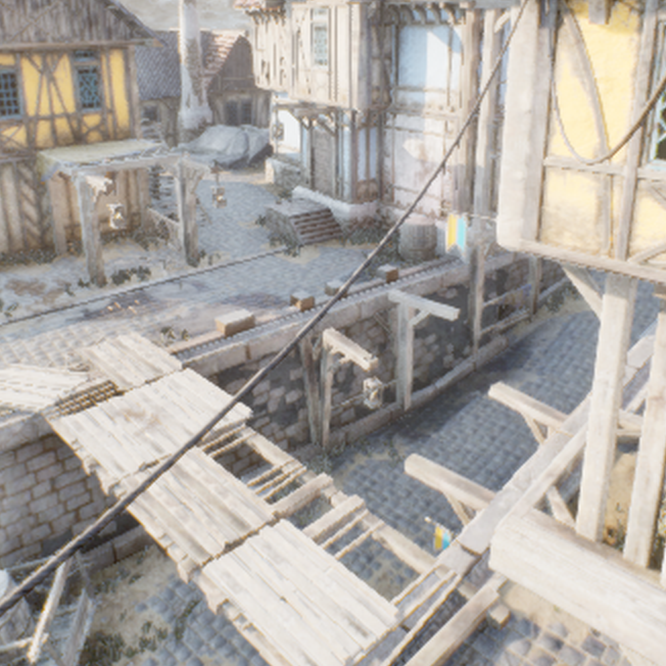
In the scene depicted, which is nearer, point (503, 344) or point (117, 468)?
point (117, 468)

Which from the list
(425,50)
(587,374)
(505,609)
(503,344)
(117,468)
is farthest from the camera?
(503,344)

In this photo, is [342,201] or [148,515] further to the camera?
[342,201]

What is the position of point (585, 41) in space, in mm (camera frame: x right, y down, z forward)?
(2436, -2821, 5987)

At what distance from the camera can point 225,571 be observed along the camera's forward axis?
27.2 ft

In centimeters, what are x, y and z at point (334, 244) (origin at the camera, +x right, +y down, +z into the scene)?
(1, -280, 1964)

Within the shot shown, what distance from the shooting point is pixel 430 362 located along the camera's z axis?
17973 millimetres

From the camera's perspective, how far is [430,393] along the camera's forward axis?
17879 mm

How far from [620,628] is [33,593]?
1009 cm

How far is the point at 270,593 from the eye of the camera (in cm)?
807

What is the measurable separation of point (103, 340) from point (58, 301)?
2724mm

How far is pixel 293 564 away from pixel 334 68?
14.5m

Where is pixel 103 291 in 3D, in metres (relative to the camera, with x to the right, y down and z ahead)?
(-5.85, -1.16, 16.47)

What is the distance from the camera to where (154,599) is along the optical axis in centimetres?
1252

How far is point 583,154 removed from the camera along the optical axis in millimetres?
6433

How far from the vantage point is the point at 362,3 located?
16559mm

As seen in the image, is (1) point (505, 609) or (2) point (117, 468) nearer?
(1) point (505, 609)

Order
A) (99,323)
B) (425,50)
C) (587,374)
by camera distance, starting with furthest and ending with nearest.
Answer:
(587,374)
(425,50)
(99,323)

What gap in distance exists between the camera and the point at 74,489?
41.1 feet

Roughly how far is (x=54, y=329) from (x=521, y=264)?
43.5 ft

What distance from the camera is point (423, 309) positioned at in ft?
50.9

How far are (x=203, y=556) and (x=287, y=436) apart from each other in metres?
6.94

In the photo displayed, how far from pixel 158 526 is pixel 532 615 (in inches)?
185
